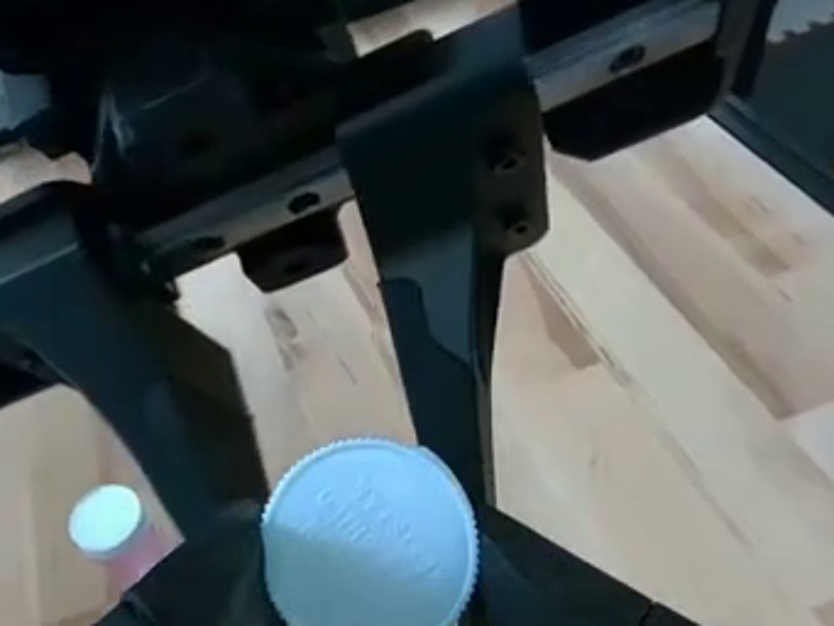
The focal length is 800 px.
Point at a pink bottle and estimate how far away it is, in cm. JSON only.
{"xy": [113, 531], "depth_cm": 27.1}
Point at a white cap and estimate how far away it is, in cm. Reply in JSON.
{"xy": [370, 517], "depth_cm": 9.3}
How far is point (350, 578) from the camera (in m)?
0.092
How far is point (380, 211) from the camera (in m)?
0.141
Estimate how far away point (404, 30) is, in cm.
57.1
